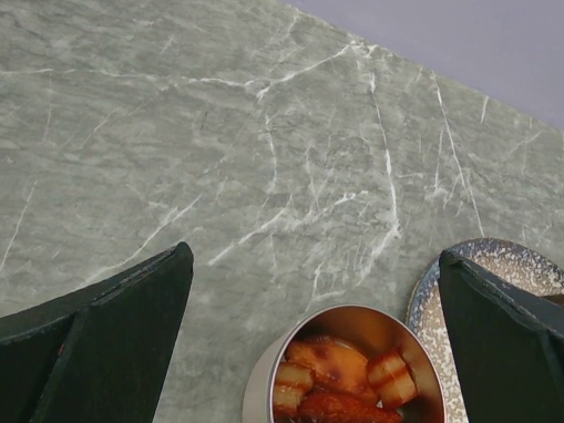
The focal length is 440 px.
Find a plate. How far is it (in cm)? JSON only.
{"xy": [515, 264], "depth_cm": 43.9}
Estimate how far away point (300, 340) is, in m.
0.298
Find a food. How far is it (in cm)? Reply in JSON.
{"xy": [388, 370], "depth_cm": 28.4}
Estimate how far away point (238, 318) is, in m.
0.305
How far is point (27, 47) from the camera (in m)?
0.333
